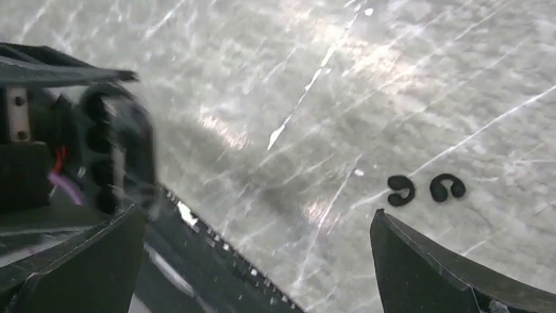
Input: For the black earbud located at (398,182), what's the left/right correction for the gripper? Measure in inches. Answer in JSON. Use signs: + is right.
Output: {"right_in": 4.4}
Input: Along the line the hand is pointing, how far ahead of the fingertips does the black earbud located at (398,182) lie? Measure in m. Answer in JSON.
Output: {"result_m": 0.136}
